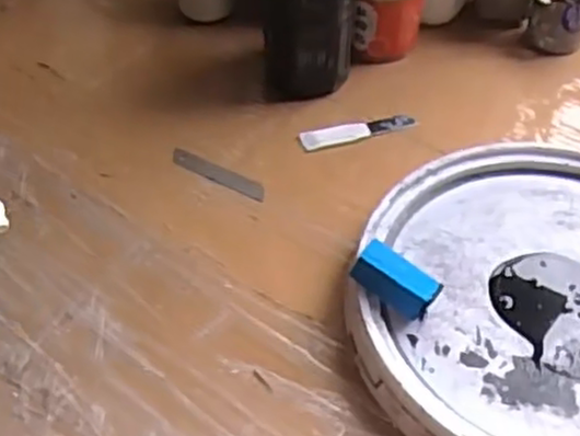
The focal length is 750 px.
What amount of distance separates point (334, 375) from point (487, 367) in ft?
0.345

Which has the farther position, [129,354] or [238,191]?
[238,191]

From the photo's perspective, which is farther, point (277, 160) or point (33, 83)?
point (33, 83)

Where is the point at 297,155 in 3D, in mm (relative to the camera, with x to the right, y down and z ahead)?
(6, -57, 690)

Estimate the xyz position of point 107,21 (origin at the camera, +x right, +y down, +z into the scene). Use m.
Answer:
(-0.202, -0.218, 0.831)

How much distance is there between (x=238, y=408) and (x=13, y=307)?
193 mm

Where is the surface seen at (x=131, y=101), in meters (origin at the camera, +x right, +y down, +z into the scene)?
(-0.158, -0.116, 0.749)

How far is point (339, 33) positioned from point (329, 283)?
246mm

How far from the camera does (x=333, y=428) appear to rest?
50.9cm

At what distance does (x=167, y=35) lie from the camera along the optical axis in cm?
81.6

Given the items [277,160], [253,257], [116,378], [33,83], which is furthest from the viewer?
[33,83]

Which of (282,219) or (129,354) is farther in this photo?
(282,219)

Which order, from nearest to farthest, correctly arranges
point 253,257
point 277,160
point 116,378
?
1. point 116,378
2. point 253,257
3. point 277,160

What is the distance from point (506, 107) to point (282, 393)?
386mm

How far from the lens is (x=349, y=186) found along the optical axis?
2.172ft

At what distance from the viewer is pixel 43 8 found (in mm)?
837

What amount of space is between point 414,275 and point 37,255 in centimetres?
29.9

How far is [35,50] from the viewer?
791 mm

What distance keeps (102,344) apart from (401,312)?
22.0 cm

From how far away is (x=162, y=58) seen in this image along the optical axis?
793mm

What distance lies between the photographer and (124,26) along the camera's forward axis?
2.711ft

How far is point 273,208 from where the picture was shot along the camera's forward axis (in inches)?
25.45

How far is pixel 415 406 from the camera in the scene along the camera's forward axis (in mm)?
487
